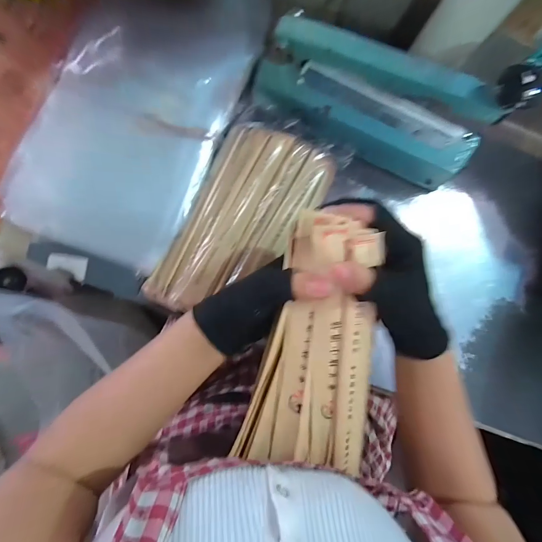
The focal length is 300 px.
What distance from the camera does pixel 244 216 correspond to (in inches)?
15.03

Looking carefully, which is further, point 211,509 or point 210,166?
point 210,166

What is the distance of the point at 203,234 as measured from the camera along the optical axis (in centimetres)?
38.7

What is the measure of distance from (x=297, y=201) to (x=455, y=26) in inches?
10.12

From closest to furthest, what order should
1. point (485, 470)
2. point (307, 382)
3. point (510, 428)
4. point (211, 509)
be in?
point (211, 509)
point (307, 382)
point (485, 470)
point (510, 428)

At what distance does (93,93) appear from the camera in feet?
1.255

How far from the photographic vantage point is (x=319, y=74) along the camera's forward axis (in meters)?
0.356

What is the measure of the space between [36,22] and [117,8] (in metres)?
0.099

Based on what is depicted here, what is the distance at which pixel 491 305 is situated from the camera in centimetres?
45.5

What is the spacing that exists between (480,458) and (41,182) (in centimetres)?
59.1

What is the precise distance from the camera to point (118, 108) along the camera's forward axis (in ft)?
1.280

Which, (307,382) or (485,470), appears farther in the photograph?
(485,470)

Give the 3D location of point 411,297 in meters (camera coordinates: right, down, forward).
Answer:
(0.130, 0.023, 0.271)

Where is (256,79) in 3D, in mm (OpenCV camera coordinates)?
(-19, -255, 386)

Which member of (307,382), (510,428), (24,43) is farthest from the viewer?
(510,428)

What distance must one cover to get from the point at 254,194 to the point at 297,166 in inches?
2.72

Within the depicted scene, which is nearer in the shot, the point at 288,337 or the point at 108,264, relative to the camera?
the point at 288,337

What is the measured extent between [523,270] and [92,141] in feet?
2.140

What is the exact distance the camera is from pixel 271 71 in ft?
1.215

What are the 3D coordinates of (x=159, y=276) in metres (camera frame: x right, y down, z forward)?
(-0.148, 0.006, 0.396)

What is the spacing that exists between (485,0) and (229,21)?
1.054 feet

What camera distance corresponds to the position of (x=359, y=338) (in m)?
0.252

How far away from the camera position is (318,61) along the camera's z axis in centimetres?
35.2
